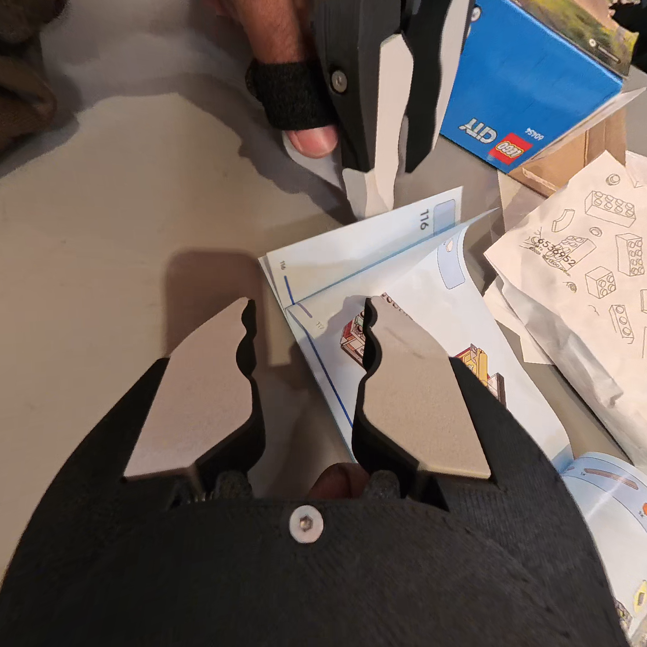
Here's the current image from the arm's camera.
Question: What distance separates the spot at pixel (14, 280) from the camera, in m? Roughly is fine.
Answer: 0.13 m.

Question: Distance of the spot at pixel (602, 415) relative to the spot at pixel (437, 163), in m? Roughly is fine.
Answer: 0.20 m.

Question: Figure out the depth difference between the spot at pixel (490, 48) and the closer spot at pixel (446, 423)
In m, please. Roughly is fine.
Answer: 0.10 m.

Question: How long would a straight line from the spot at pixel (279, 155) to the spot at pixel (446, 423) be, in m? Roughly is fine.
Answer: 0.18 m.

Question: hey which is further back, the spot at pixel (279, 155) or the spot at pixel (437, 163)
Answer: The spot at pixel (437, 163).

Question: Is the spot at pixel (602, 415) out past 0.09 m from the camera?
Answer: Yes.

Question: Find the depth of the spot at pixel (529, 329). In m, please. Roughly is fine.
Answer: 0.21 m.

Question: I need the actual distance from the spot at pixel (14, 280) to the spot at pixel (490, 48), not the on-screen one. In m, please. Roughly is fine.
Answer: 0.27 m.

